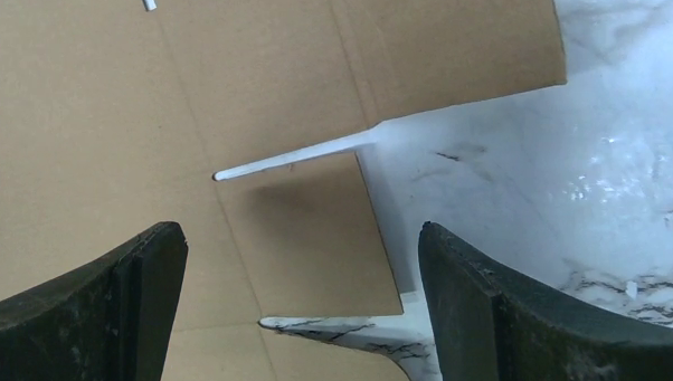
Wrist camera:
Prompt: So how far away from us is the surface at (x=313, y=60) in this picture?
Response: approx. 14.8 centimeters

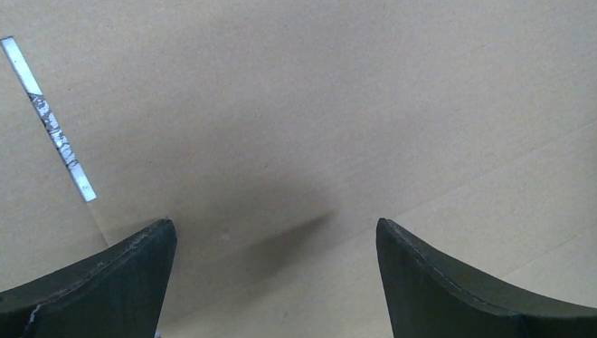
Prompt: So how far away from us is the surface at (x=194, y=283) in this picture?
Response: approx. 15.8 centimeters

